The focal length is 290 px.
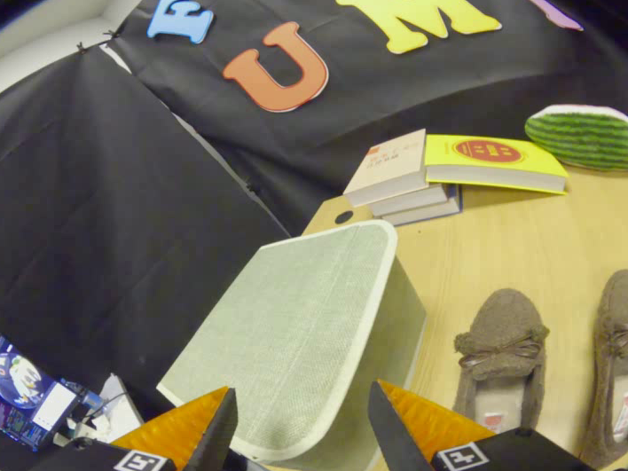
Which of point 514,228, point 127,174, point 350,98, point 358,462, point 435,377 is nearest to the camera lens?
point 358,462

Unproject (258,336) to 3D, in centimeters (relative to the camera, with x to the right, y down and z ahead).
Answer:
(-4.9, 10.1, 23.8)

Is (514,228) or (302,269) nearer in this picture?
(302,269)

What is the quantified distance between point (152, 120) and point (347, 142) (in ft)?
2.504

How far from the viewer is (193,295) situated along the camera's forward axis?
3.216ft

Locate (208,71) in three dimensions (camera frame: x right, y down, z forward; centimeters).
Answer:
(-35.8, -70.7, 84.7)

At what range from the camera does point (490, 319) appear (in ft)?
0.734

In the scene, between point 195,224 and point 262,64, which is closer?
point 262,64

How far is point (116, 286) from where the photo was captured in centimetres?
84.1

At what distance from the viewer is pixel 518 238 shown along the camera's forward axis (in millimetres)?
369

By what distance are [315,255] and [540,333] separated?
240mm

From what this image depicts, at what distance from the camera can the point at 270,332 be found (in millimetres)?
236

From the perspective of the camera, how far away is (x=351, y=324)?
195mm

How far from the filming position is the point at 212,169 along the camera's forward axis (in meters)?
1.064

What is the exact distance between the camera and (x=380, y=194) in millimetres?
555

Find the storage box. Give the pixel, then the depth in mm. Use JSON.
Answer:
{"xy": [297, 330], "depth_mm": 220}

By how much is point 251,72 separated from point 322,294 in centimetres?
90.9

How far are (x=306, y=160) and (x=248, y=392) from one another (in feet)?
2.975

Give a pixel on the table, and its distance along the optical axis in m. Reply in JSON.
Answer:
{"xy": [519, 232], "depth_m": 0.375}
